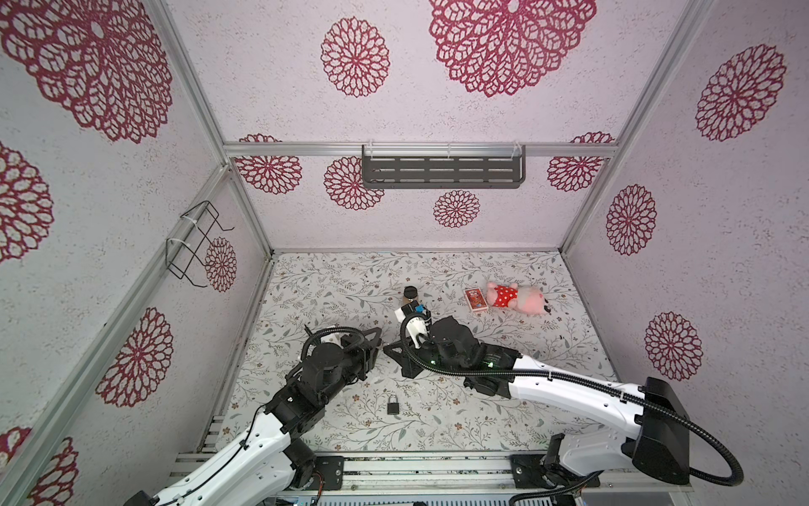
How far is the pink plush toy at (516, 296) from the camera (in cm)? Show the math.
Real size: about 18.7 cm
Edge pixels: (486, 291), (545, 302)
Apparent size = sqrt((545 - 486)^2 + (302 - 291)^2) = 60 px
Focal length: about 310 px
Distance = focal length * real size / apparent size = 310 * 18.7 / 60 = 96.6 cm
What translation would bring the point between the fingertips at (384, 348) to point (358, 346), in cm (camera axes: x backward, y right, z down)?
6.7, -5.1, -2.0
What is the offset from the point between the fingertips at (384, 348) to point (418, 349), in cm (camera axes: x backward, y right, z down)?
7.8, 7.3, -1.6
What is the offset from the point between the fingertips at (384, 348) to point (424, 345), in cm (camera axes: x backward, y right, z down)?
7.6, 8.6, -2.4
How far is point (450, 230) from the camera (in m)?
1.225
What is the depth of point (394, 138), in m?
0.937
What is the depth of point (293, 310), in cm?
106.1
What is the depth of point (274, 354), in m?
0.957
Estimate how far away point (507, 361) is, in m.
0.541
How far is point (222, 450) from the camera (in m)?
0.483
